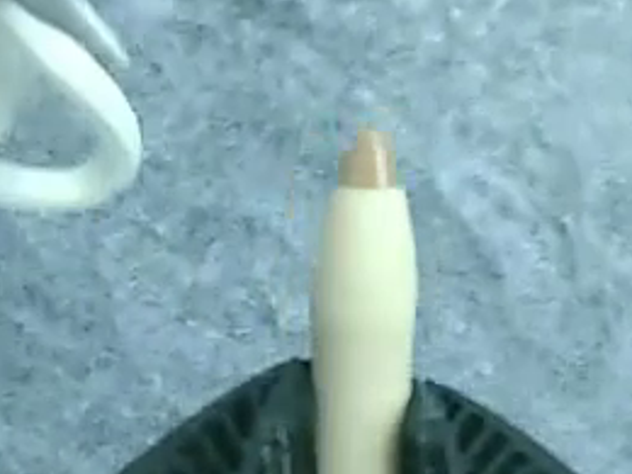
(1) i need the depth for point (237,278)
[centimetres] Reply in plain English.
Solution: The estimated depth of point (237,278) from the camera is 20.5 cm.
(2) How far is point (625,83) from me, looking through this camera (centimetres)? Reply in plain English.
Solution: Point (625,83) has a depth from the camera of 20.0 cm.
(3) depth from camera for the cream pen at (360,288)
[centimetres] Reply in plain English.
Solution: The distance from the camera to the cream pen at (360,288) is 11.2 cm.
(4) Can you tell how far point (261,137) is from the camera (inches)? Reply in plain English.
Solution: The camera is separated from point (261,137) by 8.0 in.
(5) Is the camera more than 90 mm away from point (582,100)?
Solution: yes
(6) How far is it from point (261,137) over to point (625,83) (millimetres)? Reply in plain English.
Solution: Taking depth into account, point (261,137) and point (625,83) are 69 mm apart.
